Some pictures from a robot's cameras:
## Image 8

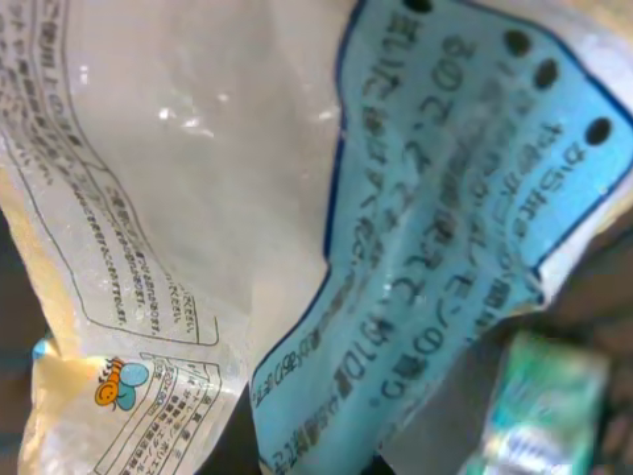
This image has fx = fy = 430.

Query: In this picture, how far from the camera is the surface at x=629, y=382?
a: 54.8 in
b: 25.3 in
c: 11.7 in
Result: c: 11.7 in
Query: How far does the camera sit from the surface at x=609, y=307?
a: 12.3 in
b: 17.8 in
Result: a: 12.3 in
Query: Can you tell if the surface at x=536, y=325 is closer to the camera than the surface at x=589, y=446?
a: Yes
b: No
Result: b: No
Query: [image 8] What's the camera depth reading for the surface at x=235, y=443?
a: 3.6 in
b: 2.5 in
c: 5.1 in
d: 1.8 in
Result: b: 2.5 in
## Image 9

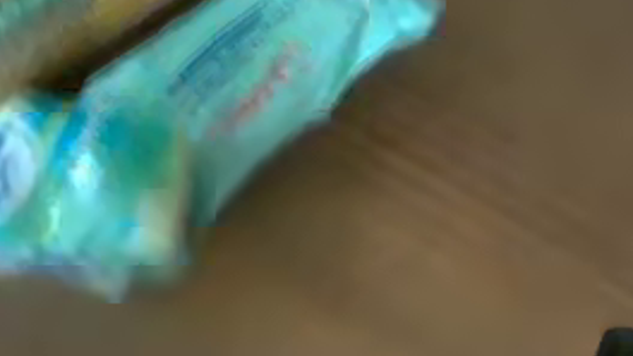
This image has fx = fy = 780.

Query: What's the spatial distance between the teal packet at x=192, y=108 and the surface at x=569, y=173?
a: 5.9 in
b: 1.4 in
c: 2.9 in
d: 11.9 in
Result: a: 5.9 in
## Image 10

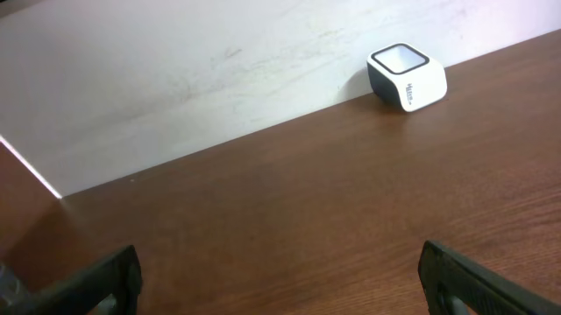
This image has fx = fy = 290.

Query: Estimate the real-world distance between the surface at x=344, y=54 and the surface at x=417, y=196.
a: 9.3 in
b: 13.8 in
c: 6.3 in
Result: b: 13.8 in
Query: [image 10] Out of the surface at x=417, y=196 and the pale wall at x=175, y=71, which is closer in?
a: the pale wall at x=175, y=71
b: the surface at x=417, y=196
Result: b: the surface at x=417, y=196
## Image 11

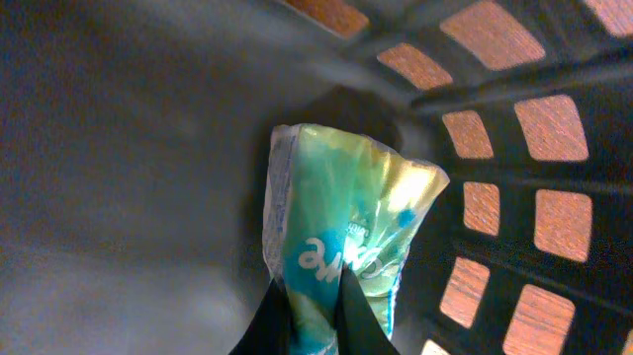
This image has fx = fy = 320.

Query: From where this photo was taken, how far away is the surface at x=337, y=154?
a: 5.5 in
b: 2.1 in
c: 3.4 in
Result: c: 3.4 in
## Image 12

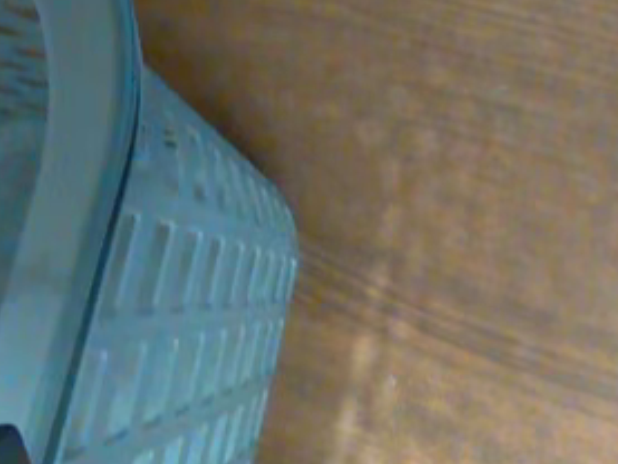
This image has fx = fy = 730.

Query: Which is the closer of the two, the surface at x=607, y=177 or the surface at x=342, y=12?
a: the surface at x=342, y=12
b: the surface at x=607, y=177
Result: b: the surface at x=607, y=177
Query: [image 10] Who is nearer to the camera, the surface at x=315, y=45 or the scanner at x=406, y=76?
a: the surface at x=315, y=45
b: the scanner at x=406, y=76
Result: b: the scanner at x=406, y=76
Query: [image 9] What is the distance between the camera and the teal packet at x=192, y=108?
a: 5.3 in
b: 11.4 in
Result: b: 11.4 in
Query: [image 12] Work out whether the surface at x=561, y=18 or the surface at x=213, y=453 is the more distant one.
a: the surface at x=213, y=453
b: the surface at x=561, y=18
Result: b: the surface at x=561, y=18
